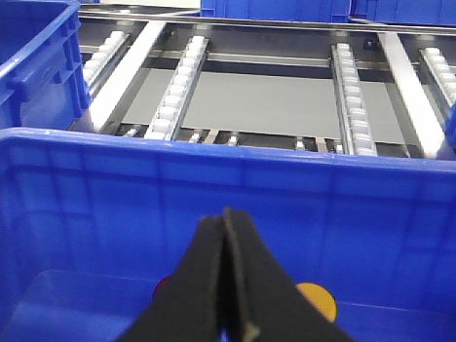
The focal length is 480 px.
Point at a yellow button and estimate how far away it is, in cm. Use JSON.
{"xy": [319, 295], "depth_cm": 36.0}
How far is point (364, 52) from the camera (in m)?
1.01
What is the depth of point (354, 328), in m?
0.42
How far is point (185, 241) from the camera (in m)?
0.43
